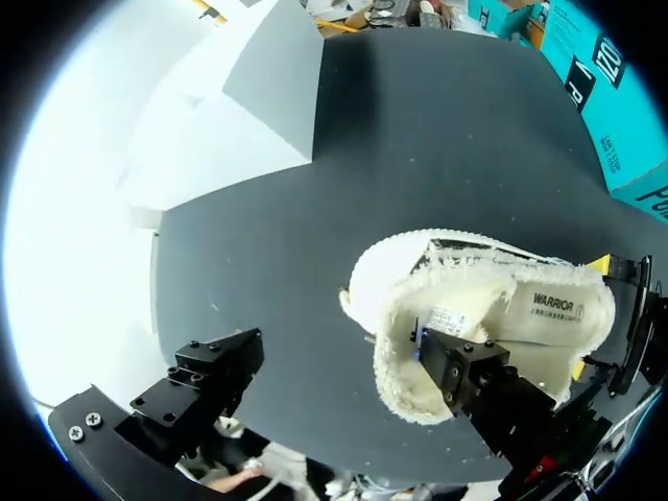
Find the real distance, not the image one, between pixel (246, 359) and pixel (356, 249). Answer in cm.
approx. 14.8 centimetres
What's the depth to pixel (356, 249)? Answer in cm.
approx. 21.1 centimetres
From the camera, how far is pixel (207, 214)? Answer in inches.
approx. 11.7 inches
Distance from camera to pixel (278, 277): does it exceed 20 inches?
no
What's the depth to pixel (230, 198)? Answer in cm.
approx. 27.8 centimetres
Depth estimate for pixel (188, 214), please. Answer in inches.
approx. 12.6 inches
